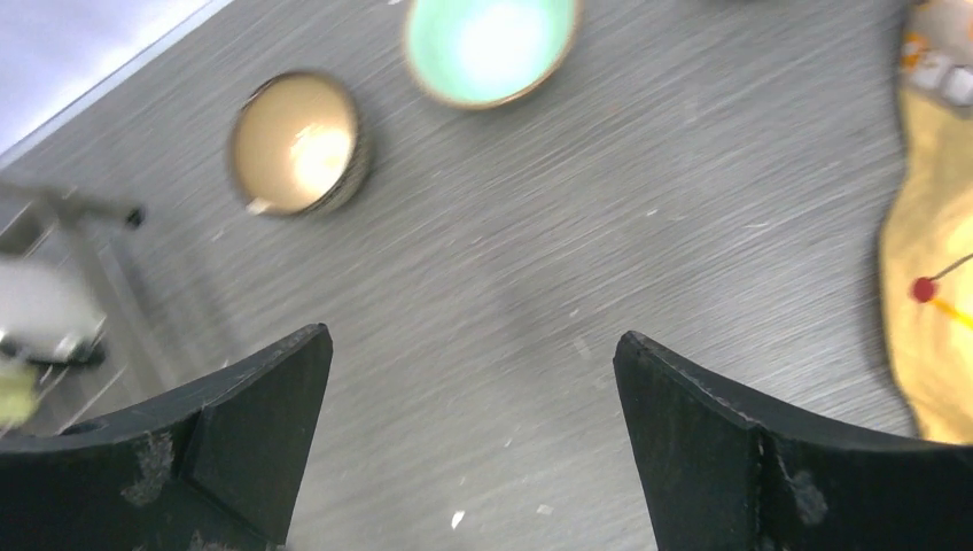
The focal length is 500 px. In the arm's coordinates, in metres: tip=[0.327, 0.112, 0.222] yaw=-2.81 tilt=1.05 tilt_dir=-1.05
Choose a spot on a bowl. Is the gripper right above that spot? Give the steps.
Bowl: pixel (488, 46)
Where the gripper would land: (569, 349)
Error right in the picture ≈ -0.045 m
Error up in the picture ≈ 0.212 m
Picture right, in the arm's axes = (cos(yaw), sin(yaw)) = (cos(-2.81), sin(-2.81)) = (-0.946, -0.326)
Picture up, in the arm's axes = (-sin(yaw), cos(yaw)) = (0.326, -0.946)
Move = error right * picture right + error up * picture up = -0.045 * (-0.946, -0.326) + 0.212 * (0.326, -0.946) = (0.112, -0.186) m
Target = tip + move = (0.327, 0.112) + (0.112, -0.186) = (0.439, -0.074) m
Length of the move = sqrt(0.112^2 + (-0.186)^2) = 0.217 m
Lined up (within 0.02 m)? 0.217 >= 0.02, so no
